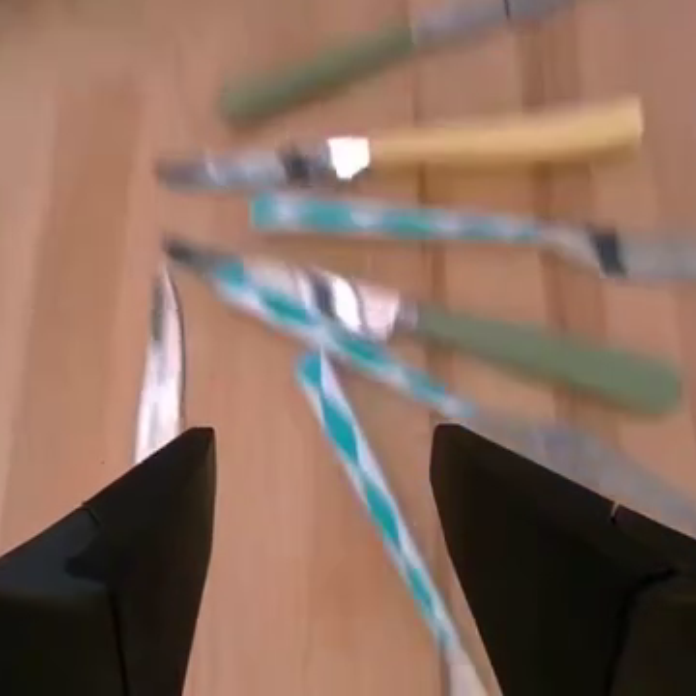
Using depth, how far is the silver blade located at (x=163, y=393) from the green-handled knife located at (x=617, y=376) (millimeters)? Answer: Approx. 188 millimetres
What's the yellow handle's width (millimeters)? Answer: Approx. 22 millimetres
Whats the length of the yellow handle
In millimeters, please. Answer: Approx. 117 millimetres
